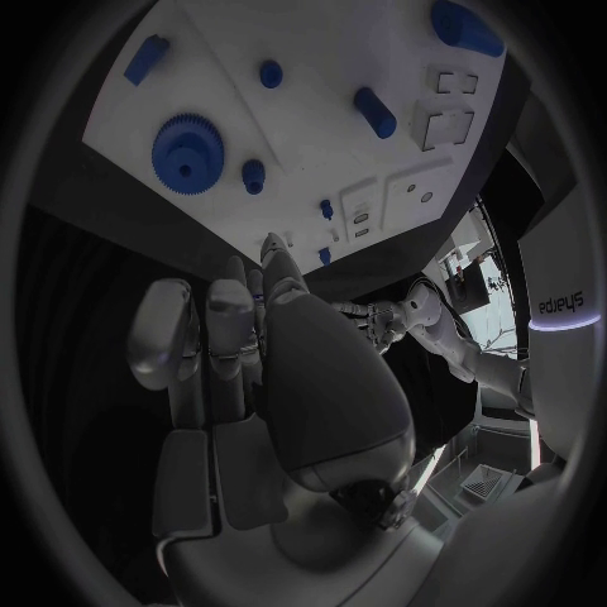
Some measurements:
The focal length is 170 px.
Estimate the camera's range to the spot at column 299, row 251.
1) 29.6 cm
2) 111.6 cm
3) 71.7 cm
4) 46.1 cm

1

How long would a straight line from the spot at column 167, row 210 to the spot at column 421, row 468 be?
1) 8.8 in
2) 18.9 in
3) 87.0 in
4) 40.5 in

3

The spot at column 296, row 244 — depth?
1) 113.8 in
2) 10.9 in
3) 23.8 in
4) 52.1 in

2

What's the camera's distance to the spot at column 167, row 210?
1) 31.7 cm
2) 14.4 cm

2

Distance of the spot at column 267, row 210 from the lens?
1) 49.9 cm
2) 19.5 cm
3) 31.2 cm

2

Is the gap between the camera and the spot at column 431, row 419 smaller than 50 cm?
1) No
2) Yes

1

